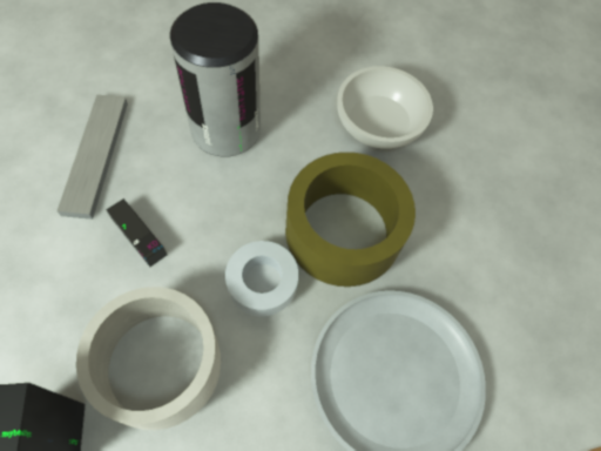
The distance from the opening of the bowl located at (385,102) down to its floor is 2.4 cm.
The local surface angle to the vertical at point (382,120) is 90 deg.
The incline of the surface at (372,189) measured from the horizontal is 90 deg.
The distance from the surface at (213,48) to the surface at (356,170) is 14.9 cm.
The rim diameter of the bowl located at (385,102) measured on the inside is 8.1 cm.
